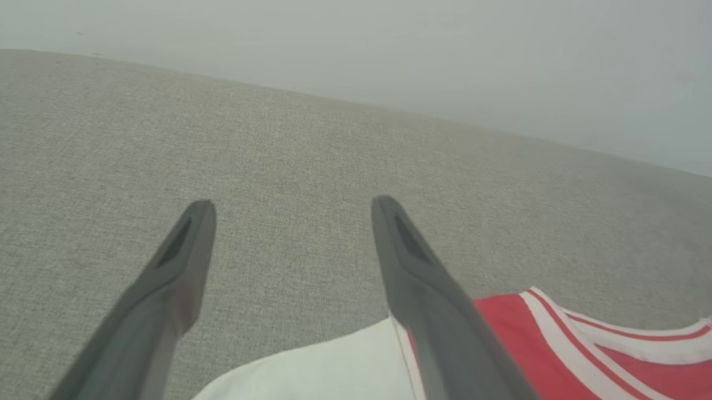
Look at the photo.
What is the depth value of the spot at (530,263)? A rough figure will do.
11 in
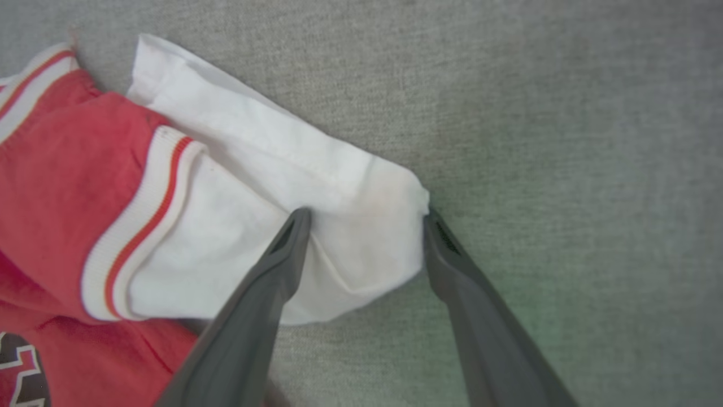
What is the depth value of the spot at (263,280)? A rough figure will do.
3 in
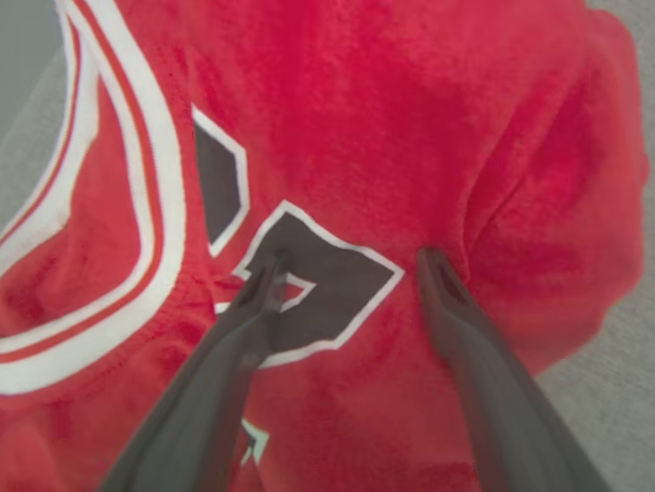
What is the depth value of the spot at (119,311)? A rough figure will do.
5 in
